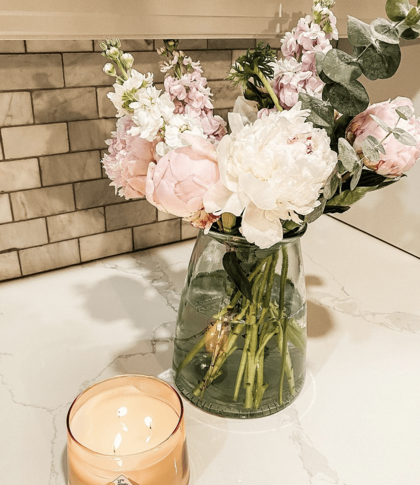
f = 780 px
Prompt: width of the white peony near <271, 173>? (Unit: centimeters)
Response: 11.9

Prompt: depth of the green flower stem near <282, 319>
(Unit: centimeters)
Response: 98.9

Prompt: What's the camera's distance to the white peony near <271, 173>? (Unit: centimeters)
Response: 80.1

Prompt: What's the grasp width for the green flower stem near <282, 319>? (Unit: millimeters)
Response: 8

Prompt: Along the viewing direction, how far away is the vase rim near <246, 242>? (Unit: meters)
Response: 0.919

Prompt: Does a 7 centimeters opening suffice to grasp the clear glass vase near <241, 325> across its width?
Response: No

